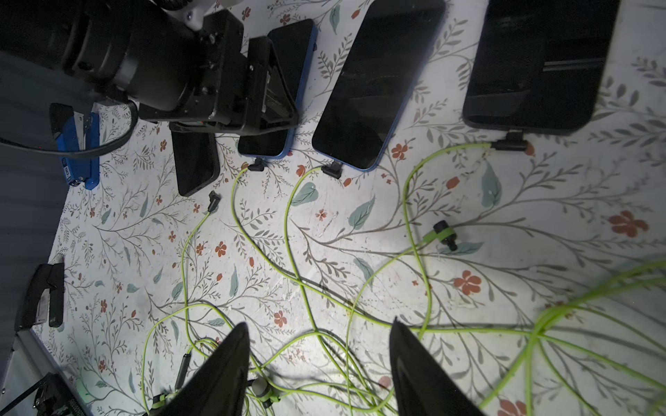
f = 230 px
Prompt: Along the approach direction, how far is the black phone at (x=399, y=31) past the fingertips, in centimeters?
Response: 18.7

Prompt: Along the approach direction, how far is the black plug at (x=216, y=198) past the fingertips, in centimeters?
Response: 19.0

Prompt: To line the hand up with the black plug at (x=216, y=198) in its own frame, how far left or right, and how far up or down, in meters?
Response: left 0.130, then down 0.031

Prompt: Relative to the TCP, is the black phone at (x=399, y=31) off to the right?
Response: yep

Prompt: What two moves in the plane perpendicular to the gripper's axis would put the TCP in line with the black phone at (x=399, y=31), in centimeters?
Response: right 6.6, then up 12.4

